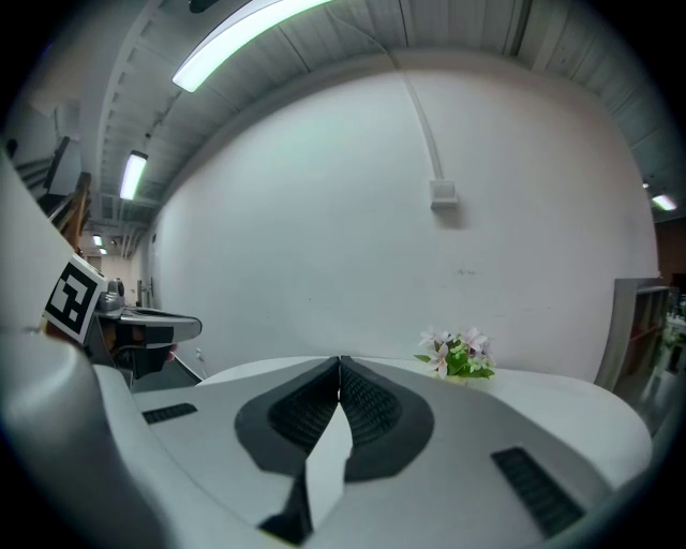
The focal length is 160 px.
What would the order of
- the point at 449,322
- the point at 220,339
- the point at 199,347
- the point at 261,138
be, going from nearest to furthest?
the point at 449,322 → the point at 261,138 → the point at 220,339 → the point at 199,347

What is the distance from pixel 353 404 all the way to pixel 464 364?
0.32 meters

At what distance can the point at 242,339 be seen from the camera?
2.617 ft

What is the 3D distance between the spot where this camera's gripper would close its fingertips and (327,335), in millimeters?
547

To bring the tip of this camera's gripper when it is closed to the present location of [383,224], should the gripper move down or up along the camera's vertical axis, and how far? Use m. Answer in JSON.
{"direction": "up", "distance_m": 0.229}

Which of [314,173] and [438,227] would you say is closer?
[438,227]

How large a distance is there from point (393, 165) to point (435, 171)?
0.15 metres

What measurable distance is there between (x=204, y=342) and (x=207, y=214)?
967 mm

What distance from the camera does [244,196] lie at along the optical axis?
784 mm

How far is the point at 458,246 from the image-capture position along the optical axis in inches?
18.14

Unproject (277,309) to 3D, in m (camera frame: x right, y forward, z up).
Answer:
(-0.307, 0.702, -0.157)

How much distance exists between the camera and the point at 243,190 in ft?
2.59

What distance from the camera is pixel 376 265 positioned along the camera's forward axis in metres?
0.56

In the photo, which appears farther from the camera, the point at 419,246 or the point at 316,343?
the point at 316,343

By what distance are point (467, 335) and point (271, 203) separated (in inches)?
34.96

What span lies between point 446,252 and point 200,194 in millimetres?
1707

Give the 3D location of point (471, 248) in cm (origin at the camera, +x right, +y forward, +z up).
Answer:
(41.3, 44.6, 8.7)

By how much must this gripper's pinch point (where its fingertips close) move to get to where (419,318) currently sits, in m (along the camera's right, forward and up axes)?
(0.260, 0.399, -0.095)

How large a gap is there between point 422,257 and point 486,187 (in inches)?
13.86

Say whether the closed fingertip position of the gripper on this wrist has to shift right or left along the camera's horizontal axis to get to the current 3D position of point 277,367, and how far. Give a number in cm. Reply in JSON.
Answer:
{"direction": "left", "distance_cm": 22.2}

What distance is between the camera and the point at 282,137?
2.291 feet

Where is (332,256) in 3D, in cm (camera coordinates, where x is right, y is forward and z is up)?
(-4.3, 60.9, 6.9)

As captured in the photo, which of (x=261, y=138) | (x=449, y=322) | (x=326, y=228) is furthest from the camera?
(x=261, y=138)

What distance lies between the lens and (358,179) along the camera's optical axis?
56.8cm

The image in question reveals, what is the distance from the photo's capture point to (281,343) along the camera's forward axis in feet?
2.29

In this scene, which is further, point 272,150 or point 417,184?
point 272,150

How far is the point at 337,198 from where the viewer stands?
0.60 m
